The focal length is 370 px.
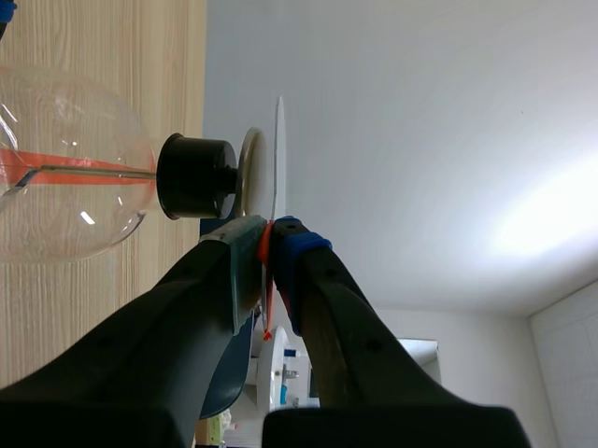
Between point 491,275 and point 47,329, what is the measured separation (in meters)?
2.19

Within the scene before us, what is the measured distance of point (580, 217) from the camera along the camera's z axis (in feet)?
4.98

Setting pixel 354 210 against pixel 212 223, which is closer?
pixel 212 223

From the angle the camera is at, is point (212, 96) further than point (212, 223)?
Yes

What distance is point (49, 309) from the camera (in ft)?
0.82

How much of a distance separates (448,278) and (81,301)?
2113 millimetres

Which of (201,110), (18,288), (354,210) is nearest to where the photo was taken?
(18,288)

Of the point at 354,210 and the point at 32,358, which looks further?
the point at 354,210

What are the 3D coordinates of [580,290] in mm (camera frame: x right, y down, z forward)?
(1577, 396, 2062)

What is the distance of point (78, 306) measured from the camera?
28.2cm

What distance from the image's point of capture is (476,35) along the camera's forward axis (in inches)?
36.82

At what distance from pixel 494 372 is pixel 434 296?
0.66 m

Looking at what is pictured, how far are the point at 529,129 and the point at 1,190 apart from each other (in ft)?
4.46

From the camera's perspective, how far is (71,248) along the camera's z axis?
0.16m

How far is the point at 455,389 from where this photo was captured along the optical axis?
92.04 inches

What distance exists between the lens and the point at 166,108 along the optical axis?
422mm

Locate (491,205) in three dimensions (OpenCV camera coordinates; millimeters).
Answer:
(781, -67, 1517)

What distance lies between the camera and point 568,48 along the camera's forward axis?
37.12 inches

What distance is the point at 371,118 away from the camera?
3.881 feet

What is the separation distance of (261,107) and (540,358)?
2411mm

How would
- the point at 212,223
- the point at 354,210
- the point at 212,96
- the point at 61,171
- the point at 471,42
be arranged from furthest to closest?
the point at 354,210 → the point at 212,96 → the point at 471,42 → the point at 212,223 → the point at 61,171

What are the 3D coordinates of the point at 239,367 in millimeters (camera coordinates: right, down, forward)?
(-116, 259, 647)

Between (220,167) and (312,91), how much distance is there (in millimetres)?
1031
